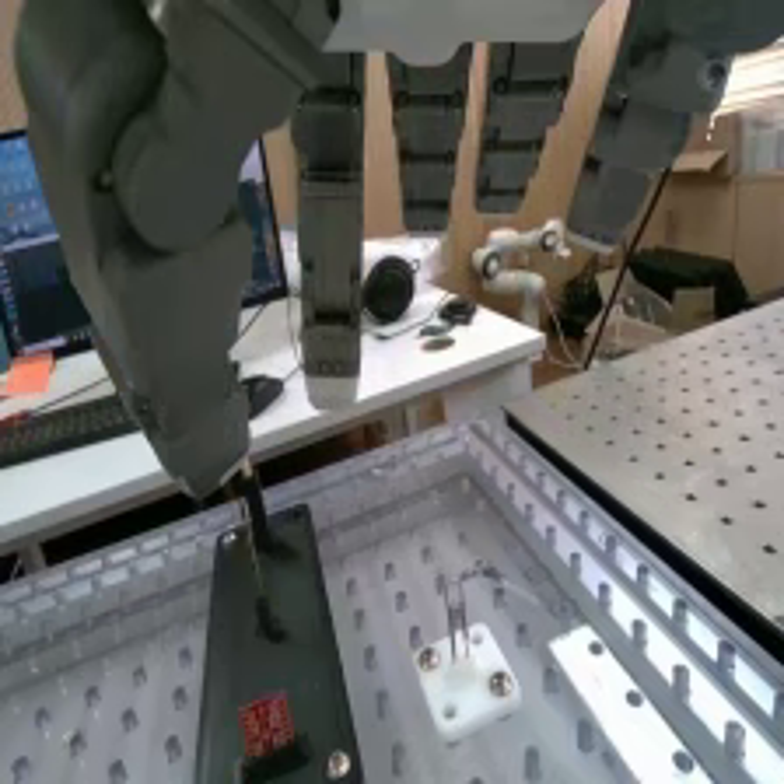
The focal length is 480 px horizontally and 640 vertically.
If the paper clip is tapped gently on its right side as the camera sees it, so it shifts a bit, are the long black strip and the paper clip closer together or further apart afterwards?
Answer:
closer together
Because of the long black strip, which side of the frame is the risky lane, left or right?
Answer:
left
